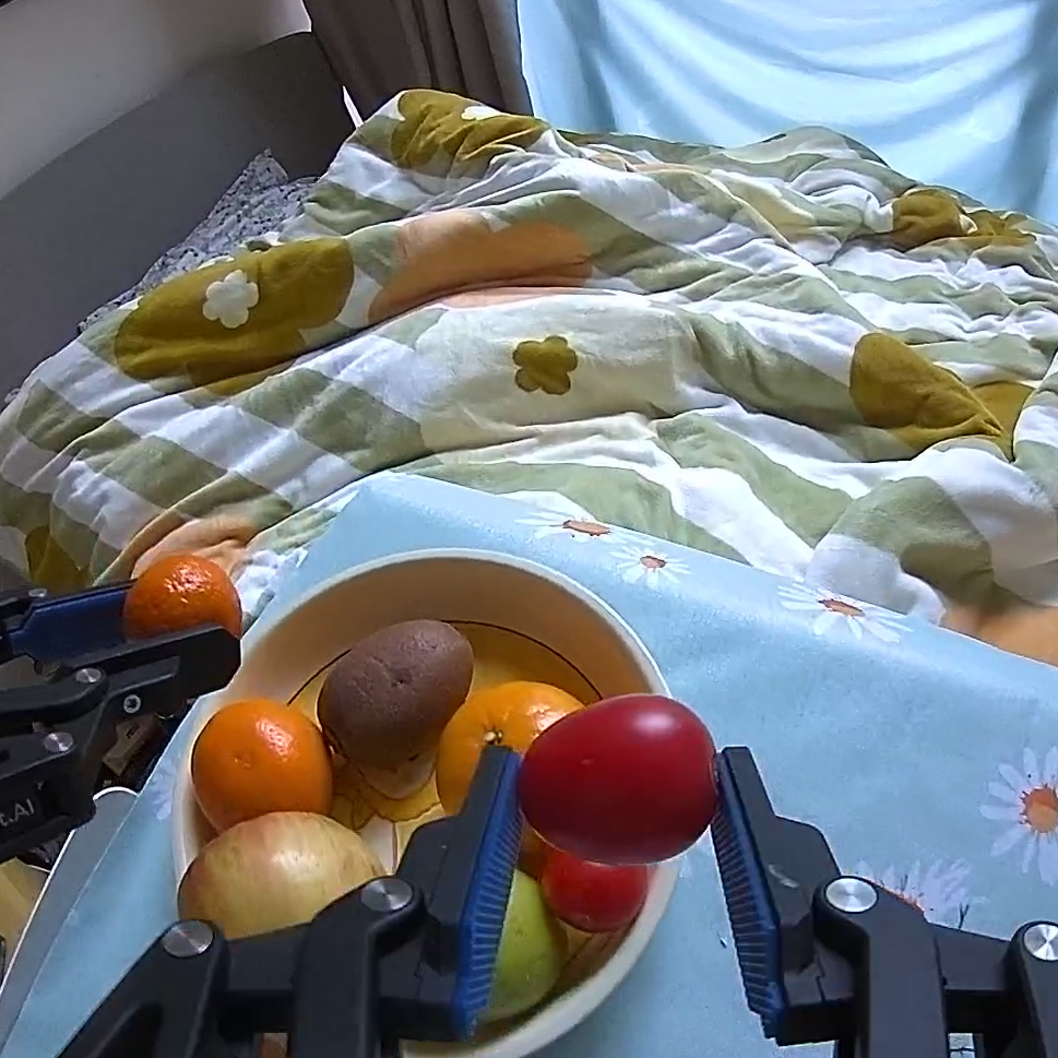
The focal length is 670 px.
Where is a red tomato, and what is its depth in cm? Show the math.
Pixel: (618, 782)
Edge pixels: (519, 785), (714, 775)
Span in pixels = √((714 - 519)² + (785 - 775)²) = 195 px
Actual span ≈ 3.3 cm
Distance from the camera = focal length · actual span / span in pixels = 670 · 3.3 / 195 = 11.3 cm
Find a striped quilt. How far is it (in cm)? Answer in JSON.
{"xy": [782, 354], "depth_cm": 59.4}
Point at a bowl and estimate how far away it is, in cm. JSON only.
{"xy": [527, 619], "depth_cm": 26.5}
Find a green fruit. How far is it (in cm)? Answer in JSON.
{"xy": [533, 944], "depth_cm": 17.1}
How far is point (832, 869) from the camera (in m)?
0.09
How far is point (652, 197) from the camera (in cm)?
70.0
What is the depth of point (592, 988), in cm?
17.1
